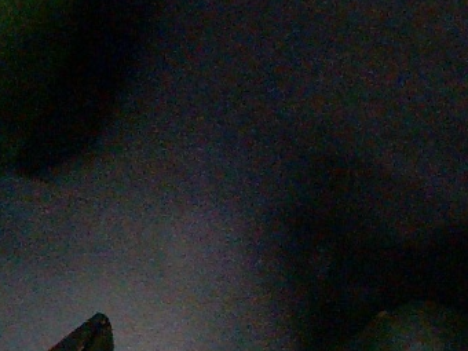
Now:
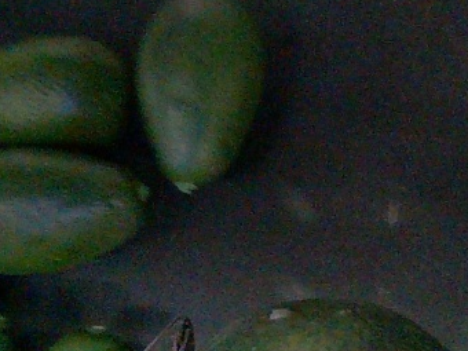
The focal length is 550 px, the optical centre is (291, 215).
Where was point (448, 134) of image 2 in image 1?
[454, 104]
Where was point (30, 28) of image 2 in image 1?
out of view
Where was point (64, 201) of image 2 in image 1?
out of view
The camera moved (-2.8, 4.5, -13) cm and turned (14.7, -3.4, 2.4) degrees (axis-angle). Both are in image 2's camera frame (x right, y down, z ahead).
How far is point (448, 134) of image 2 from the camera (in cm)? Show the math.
Match in image 1: (454, 104)
Lens distortion: small
Without the rotation = (454, 104) rotated by (-14.7, 3.4, -2.4) degrees = (485, 238)
Shift in y = 238 − 134 = 104 px
Pixels from centre = 238 − 215 = 23 px
Depth = (focal length × move down − pixels from centre × move ahead) / shift = (550 × 4.5 − 23 × (-13)) / 104 = (2475 − (-299)) / 104 = 2774 / 104 = 26.7 cm
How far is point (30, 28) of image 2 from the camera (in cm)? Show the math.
Match in image 1: out of view, so can't triangulate
Depth ≈ 30.9 cm
